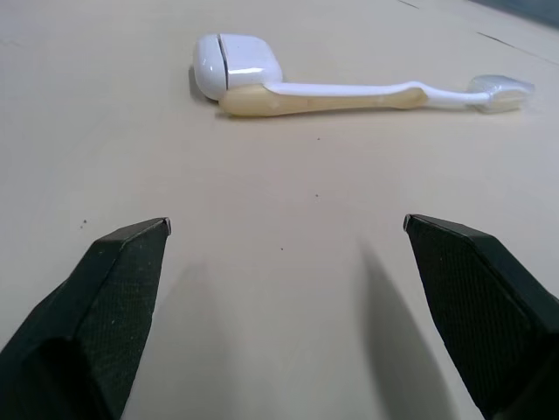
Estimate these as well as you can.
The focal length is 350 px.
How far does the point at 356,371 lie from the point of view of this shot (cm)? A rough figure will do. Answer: 10 cm
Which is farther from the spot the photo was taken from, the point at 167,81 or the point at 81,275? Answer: The point at 167,81
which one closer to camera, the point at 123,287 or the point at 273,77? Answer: The point at 123,287
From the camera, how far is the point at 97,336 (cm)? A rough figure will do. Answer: 6 cm
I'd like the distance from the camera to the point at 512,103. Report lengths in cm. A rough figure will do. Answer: 22 cm
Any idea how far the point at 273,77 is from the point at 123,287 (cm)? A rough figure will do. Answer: 14 cm
